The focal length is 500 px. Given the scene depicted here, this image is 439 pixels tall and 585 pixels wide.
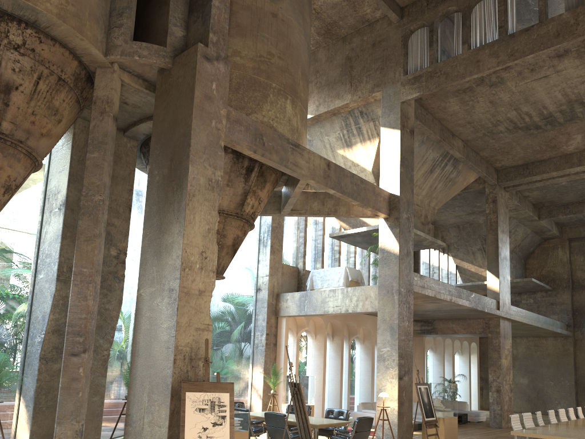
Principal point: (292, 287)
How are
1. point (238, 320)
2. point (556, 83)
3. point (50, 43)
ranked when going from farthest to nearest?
1. point (238, 320)
2. point (556, 83)
3. point (50, 43)

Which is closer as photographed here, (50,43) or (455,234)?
(50,43)

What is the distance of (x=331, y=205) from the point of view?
42.7ft

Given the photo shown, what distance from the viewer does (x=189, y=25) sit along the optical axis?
8.07 metres

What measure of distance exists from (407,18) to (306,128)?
506cm

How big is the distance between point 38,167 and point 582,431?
11.3m

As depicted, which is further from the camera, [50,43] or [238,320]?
[238,320]

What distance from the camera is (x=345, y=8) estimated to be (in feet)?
45.2

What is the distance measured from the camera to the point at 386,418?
12.1 metres

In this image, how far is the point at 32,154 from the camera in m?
7.83

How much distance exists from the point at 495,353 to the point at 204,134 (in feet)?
46.6

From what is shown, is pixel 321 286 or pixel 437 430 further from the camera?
pixel 321 286

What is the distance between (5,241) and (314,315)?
42.3 meters

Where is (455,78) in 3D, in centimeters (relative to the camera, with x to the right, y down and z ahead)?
(397, -510, 1223)

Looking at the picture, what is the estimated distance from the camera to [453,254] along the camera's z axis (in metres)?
25.3

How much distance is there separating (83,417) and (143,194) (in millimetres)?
43835

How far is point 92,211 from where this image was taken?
7610 millimetres

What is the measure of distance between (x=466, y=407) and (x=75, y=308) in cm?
1682

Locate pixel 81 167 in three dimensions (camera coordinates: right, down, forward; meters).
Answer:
(-4.05, -2.31, 9.63)

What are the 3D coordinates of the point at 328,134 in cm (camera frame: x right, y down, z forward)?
(112, -477, 1569)

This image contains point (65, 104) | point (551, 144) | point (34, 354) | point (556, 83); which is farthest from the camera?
point (551, 144)

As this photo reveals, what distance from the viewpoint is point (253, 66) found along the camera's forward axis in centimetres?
987

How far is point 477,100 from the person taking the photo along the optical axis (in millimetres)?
14036
